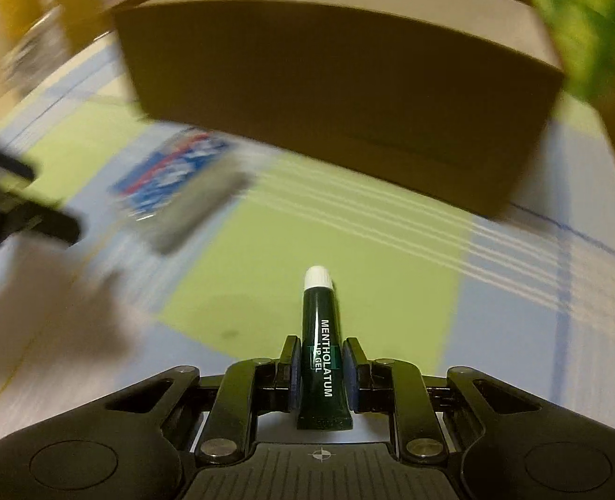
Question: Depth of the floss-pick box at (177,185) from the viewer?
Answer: 200 mm

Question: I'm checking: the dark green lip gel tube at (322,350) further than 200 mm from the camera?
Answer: no

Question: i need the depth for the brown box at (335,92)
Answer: 199 mm

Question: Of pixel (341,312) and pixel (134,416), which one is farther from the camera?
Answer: pixel (341,312)

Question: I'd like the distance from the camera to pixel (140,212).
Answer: 190 mm

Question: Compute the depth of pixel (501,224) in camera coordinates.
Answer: 217 mm

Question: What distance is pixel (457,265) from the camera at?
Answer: 199 mm

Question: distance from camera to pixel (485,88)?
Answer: 152 mm

